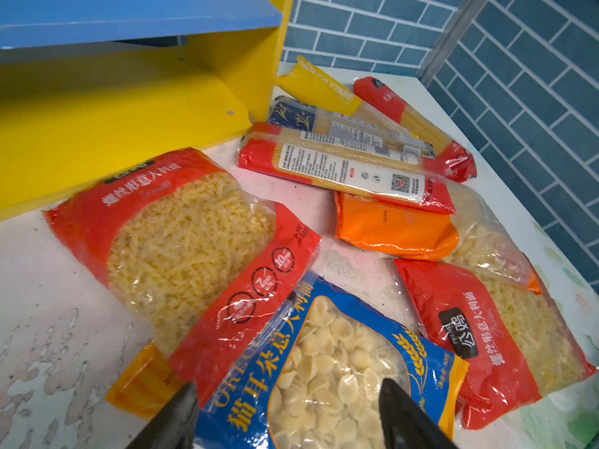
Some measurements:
Is the gripper's aim off the blue shell-pasta bag seen at (x=329, y=350) by no more than 4 cm? Return a boolean. Answer: false
Before approaching the red spaghetti pack seen at (x=345, y=167), how far must I move horizontally and vertically to be lined up? Answer: right: 8.2 cm, up: 2.5 cm
Along the tool's pointing axis, how far past the tip is the blue shell-pasta bag seen at (x=329, y=350)? Answer: ~9.9 cm
How far forward, along the gripper's axis, is the red spaghetti pack seen at (x=345, y=167) from the tips of the jaws? Answer: ~27.5 cm
